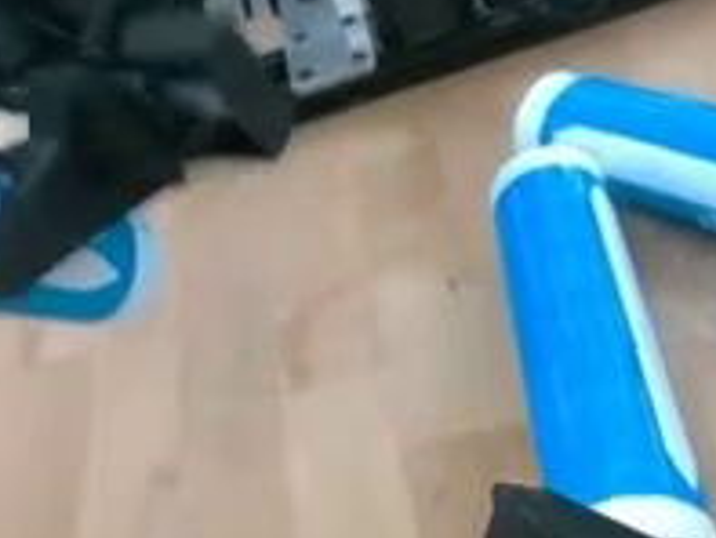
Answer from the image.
The distance from the camera to the spot at pixel (656, 416) comes out to forty centimetres.
The nearer to the camera, of the spot at pixel (129, 292) and the spot at pixel (666, 78), is the spot at pixel (129, 292).
Looking through the camera, the spot at pixel (532, 241) is about forty-nine centimetres away.
In camera coordinates, the spot at pixel (561, 96) has a depth of fifty-six centimetres.
The nearer to the camera, of the spot at pixel (405, 103) and the spot at pixel (339, 376), is the spot at pixel (339, 376).
Going straight from the spot at pixel (129, 292) to the spot at pixel (561, 96) covers twenty-four centimetres.
A string stretched from the spot at pixel (339, 376) to the spot at pixel (532, 241) would measure ten centimetres.
